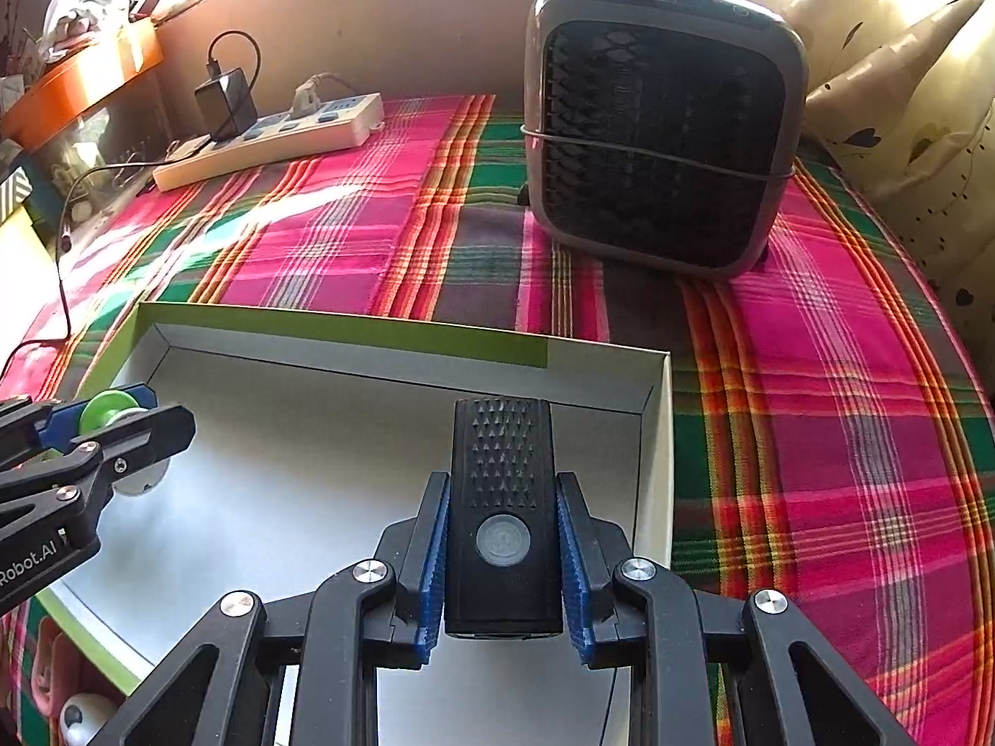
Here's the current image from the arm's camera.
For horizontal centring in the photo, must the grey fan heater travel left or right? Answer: left
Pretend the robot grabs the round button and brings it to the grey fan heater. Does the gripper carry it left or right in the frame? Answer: right
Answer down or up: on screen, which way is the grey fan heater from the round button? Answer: up
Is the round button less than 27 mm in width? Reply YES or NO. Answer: YES
